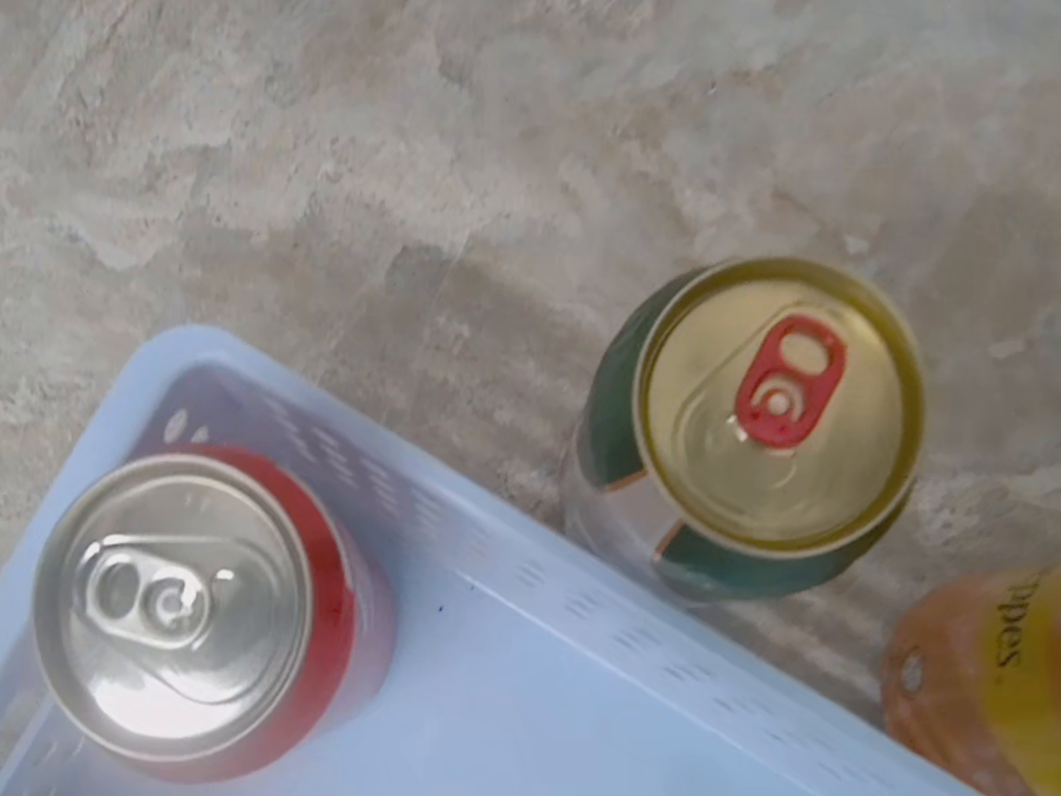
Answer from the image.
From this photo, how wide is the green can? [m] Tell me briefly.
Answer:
About 0.062 metres, judging by the image.
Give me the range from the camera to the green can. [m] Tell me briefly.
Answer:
Around 0.175 metres.
